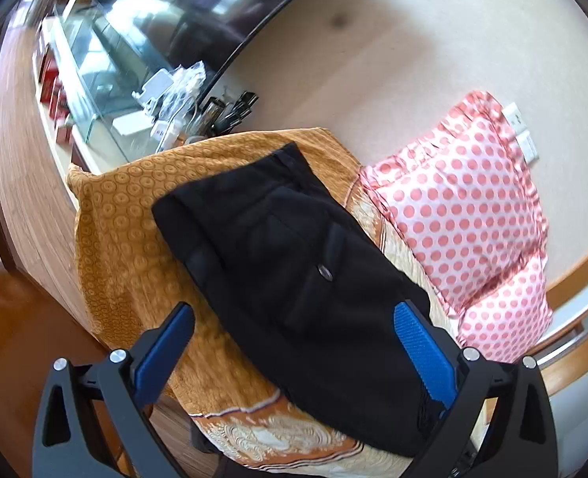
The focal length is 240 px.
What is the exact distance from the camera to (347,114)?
22.70 inches

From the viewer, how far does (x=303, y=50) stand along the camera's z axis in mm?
523

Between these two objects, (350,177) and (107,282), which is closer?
(107,282)

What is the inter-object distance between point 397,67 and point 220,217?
2.052ft

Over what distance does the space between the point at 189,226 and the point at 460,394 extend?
0.129 metres

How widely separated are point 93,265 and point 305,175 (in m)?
0.225

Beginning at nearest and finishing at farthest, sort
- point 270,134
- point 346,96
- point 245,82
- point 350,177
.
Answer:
point 270,134, point 350,177, point 346,96, point 245,82

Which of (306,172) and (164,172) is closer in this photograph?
(164,172)

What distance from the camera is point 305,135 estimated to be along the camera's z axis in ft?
1.325

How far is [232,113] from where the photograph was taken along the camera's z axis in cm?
60.3

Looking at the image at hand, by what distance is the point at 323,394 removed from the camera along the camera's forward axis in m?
0.131

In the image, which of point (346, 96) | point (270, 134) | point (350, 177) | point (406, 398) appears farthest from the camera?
point (346, 96)

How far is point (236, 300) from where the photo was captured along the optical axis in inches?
4.63

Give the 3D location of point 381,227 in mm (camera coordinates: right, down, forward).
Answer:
(164, -22, 435)

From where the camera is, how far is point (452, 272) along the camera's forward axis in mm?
509

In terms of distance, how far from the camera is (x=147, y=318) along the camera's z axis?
120mm

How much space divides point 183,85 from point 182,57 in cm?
13.9

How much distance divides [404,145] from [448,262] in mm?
320

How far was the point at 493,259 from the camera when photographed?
48.1 centimetres

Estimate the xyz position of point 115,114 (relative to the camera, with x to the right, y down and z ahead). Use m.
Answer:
(-0.456, -0.315, 0.428)

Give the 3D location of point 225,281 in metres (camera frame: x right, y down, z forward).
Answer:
(-0.034, 0.021, 0.117)

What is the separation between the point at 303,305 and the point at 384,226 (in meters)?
0.356

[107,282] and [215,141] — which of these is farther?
[215,141]
